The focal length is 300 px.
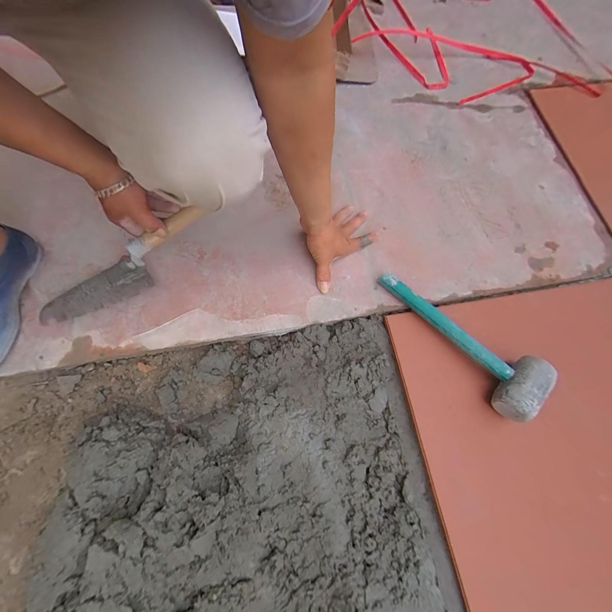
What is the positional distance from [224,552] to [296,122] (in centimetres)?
53.5

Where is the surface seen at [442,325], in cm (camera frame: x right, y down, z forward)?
(22.1, 3.1, 49.0)

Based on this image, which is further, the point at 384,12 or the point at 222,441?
the point at 384,12

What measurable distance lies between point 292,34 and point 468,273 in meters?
0.467

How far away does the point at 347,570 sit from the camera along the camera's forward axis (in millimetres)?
418

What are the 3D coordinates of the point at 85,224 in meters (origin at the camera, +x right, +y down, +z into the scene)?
(-0.409, -0.152, 0.559)

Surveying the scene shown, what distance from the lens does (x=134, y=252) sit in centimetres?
46.0

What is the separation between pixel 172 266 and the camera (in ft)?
1.773

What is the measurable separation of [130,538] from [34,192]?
0.640m

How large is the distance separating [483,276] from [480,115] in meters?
0.420

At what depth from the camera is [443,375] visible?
22.08 inches

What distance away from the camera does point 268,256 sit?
55.2cm

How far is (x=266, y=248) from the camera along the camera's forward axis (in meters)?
0.559

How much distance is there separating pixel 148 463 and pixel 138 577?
4.79 inches

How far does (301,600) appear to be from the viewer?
0.411 meters

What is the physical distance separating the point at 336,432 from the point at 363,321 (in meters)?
0.186

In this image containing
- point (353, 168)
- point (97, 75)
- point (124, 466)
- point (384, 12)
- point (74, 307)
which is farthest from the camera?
point (384, 12)

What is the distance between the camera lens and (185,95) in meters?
0.248

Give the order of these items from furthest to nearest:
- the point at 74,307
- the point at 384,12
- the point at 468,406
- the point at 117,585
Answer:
the point at 384,12 > the point at 468,406 > the point at 74,307 > the point at 117,585

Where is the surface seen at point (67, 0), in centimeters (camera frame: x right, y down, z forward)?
(-18.4, -23.6, 23.4)

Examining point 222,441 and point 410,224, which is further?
point 410,224

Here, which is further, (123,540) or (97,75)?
(123,540)

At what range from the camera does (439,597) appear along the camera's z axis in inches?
16.18
